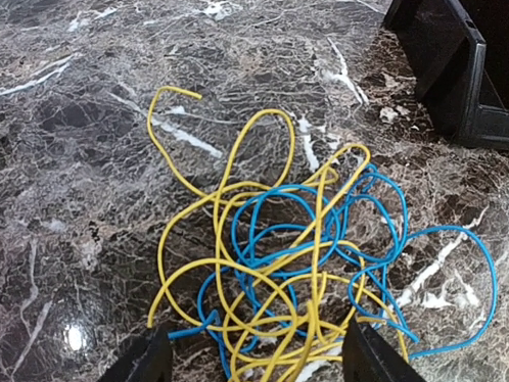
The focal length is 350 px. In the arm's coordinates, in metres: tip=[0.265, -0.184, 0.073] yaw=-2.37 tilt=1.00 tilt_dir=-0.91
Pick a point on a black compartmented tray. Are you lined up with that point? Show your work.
Black compartmented tray: pixel (498, 85)
Going straight down, the gripper lands at: (235, 349)
Error right in the picture: about 0.241 m
Error up in the picture: about 0.198 m
Picture right, in the arm's axes = (cos(yaw), sin(yaw)) = (cos(-2.37), sin(-2.37)) = (-0.717, -0.697)
Picture up, in the arm's axes = (-sin(yaw), cos(yaw)) = (0.697, -0.717)
Move = error right * picture right + error up * picture up = 0.241 * (-0.717, -0.697) + 0.198 * (0.697, -0.717) = (-0.035, -0.310) m
Goal = tip + move = (0.265, -0.184) + (-0.035, -0.310) = (0.230, -0.494) m
Distance to move = sqrt((-0.035)^2 + (-0.310)^2) = 0.312 m
Lined up (within 0.02 m)? 0.312 >= 0.02, so no
